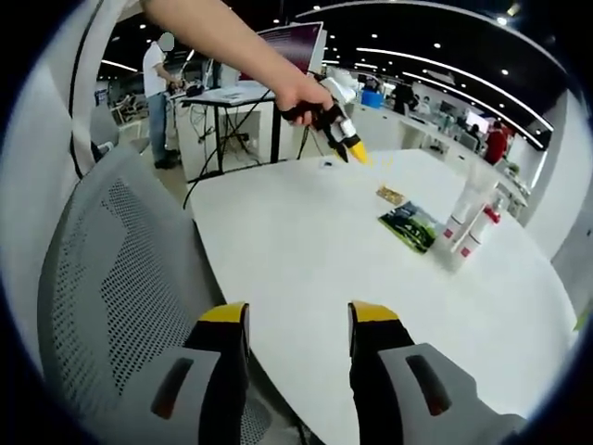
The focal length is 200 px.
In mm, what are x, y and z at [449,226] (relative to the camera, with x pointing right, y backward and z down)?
(264, -267, 13)

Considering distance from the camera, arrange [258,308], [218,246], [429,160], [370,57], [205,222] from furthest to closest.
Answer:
1. [370,57]
2. [429,160]
3. [205,222]
4. [218,246]
5. [258,308]

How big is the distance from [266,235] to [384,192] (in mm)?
326

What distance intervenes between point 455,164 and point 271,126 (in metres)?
2.081

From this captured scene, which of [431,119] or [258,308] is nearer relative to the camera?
[258,308]

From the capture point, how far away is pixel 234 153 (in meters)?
2.079

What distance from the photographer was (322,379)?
0.152 metres

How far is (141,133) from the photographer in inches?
93.64

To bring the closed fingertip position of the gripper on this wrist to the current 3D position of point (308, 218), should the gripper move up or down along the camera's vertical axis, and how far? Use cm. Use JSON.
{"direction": "up", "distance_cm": 5.7}

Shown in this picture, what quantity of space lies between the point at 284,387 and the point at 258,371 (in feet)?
0.105

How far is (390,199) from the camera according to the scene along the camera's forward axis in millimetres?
435

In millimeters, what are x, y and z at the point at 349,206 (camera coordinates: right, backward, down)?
(107, -398, -27)

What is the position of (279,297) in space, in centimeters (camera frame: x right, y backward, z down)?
(-2.3, -22.6, 9.5)

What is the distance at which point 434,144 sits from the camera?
3.621 metres

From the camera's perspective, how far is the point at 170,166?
1.803 m

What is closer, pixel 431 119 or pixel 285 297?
pixel 285 297

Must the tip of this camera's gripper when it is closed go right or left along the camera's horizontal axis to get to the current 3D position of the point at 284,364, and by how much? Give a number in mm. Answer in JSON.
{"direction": "left", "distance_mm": 25}

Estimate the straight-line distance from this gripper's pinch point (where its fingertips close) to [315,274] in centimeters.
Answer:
13.3

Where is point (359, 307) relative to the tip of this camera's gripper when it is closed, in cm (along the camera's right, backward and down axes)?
(2.3, 3.1, -0.7)

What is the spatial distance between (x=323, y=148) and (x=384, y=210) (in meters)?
2.464

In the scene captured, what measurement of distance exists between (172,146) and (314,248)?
2.420 meters

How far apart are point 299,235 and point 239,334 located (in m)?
0.241

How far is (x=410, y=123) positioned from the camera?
2.166m

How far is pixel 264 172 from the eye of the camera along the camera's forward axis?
0.455 metres

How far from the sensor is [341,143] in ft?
1.132

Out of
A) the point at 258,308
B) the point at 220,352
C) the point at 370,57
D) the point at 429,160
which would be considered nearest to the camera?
the point at 220,352

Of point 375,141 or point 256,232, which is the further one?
point 375,141
